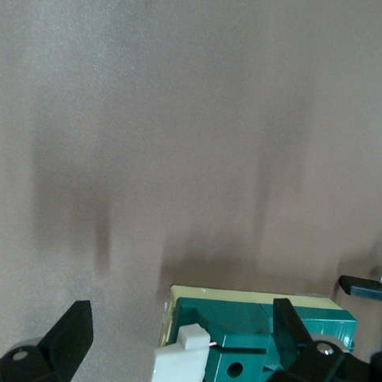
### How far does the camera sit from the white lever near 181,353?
Approximately 5.7 inches.

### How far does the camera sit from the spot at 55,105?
Approximately 6.3 inches.

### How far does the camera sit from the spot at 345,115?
Approximately 7.8 inches.

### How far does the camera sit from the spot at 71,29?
Approximately 6.2 inches.

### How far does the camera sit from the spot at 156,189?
Approximately 7.0 inches.

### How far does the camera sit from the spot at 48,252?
Approximately 6.7 inches.

